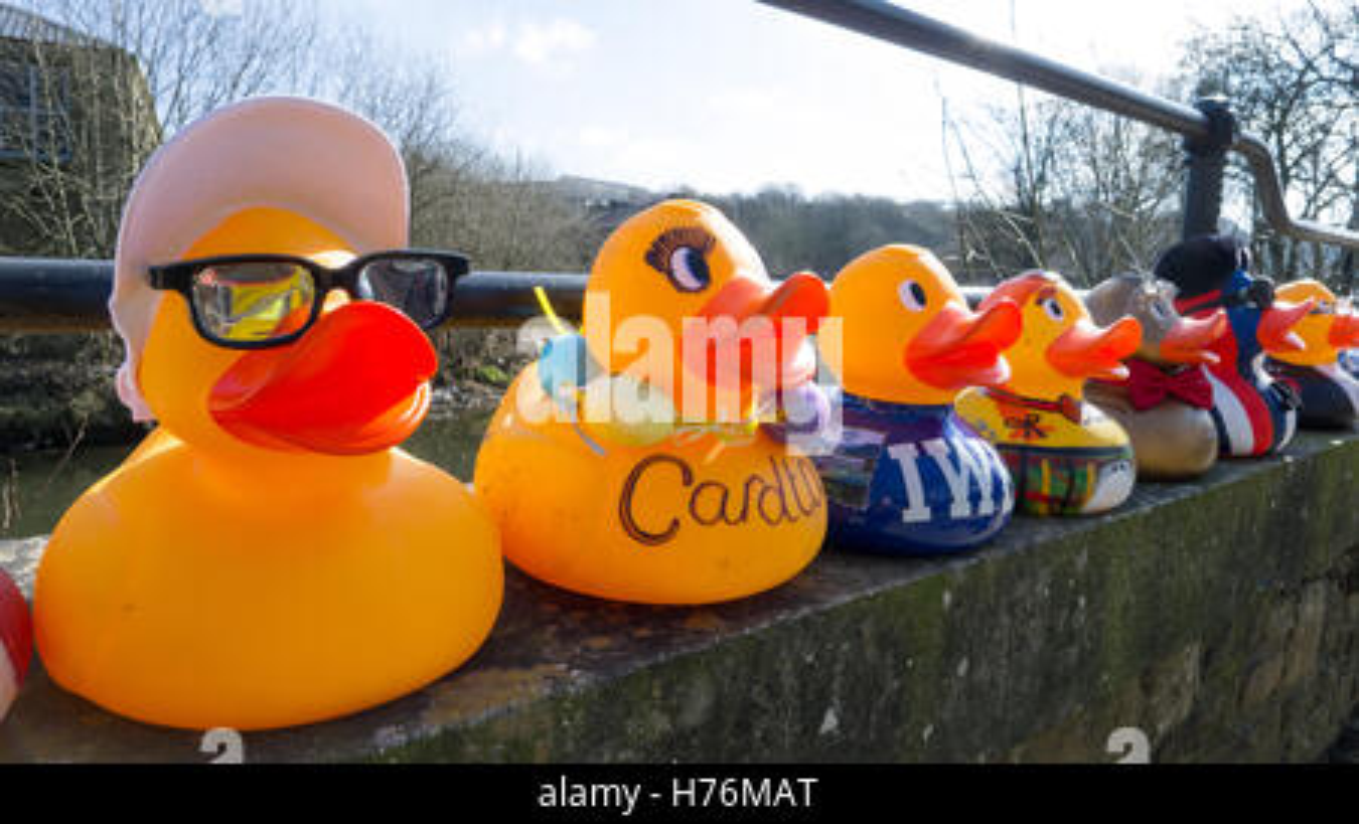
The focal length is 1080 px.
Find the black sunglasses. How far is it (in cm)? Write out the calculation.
Location: (303, 291)
Edge pixels: (155, 288), (466, 273)
Apparent span = √((466 - 155)² + (288 - 273)²) = 311 px
Actual span ≈ 15.0 cm
Distance = focal length × actual span / apparent span = 1080 × 15.0 / 311 = 52.1 cm
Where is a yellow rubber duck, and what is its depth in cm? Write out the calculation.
Location: (264, 457)
Edge pixels: (258, 728), (282, 101)
Apparent span = √((282 - 258)² + (728 - 101)²) = 627 px
Actual span ≈ 29.9 cm
Distance = focal length × actual span / apparent span = 1080 × 29.9 / 627 = 51.5 cm
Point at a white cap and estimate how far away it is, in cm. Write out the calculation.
Location: (243, 179)
Edge pixels: (116, 270), (382, 131)
Apparent span = √((382 - 116)² + (270 - 131)²) = 300 px
Actual span ≈ 14.4 cm
Distance = focal length × actual span / apparent span = 1080 × 14.4 / 300 = 51.8 cm
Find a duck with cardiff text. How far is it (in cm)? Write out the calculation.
Location: (662, 424)
Edge pixels: (611, 596), (726, 218)
Apparent span = √((726 - 611)² + (596 - 218)²) = 395 px
Actual span ≈ 23.8 cm
Distance = focal length × actual span / apparent span = 1080 × 23.8 / 395 = 65.1 cm
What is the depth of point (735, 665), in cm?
63.5
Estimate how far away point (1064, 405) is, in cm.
93.1
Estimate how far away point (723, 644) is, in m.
0.630
